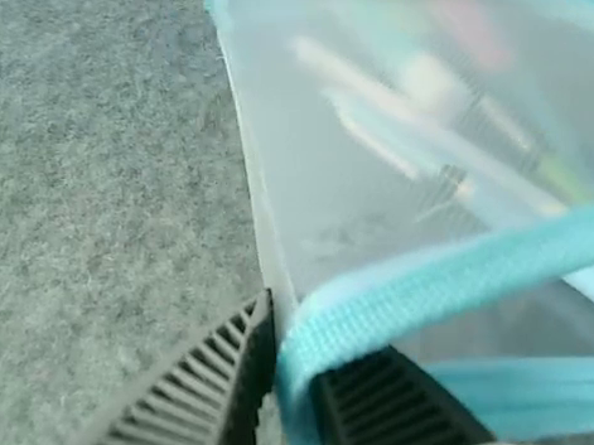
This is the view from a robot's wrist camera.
How much distance separates the camera from the spot at (554, 430), in cm? Just the number.
15.5
How far is the spot at (505, 342) from where the picture was taken, in cm? Just the number.
16.5
Could you figure out which of the spot at (11, 216) and the spot at (583, 252) is farther away?
spot at (11, 216)
Tell me the distance from the viewpoint to the spot at (222, 267). Answer in cm. Just the number.
19.4
How far does the spot at (159, 310) lie from the point of view of this shot, in cm? Just the number.
19.3
